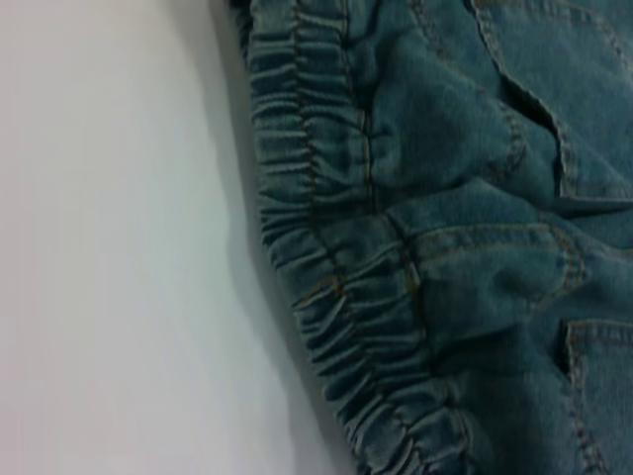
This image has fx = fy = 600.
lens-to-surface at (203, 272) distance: 19 centimeters
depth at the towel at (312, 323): not in frame
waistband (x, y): (336, 286)
